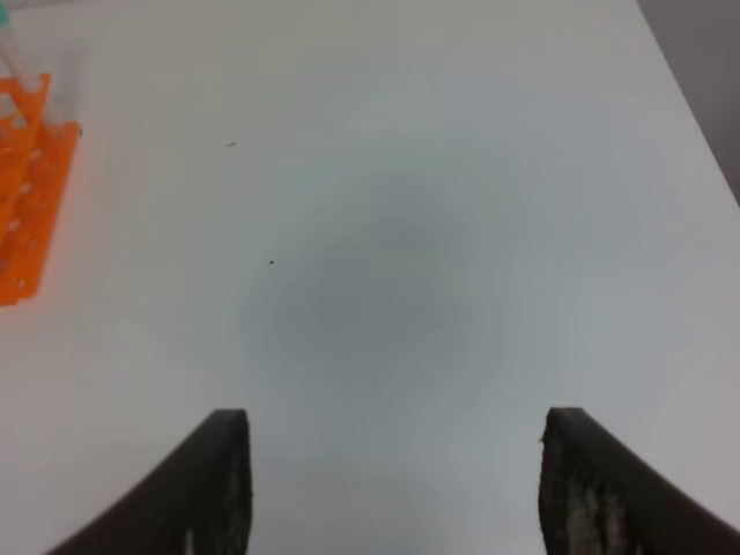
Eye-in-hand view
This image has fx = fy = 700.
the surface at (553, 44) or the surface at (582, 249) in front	the surface at (582, 249)
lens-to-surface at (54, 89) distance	598mm
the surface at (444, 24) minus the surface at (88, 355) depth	171mm
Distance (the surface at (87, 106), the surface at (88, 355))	243mm
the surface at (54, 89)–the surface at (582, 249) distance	448mm
